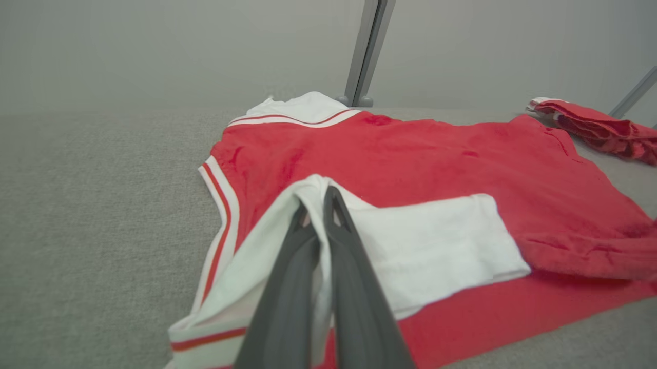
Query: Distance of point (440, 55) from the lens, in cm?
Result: 62.5
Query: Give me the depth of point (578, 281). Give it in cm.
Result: 17.3
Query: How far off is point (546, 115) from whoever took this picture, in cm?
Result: 42.4
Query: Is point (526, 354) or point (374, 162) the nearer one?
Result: point (526, 354)
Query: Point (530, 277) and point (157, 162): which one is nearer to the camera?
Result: point (530, 277)
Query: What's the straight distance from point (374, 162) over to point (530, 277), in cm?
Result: 14.6
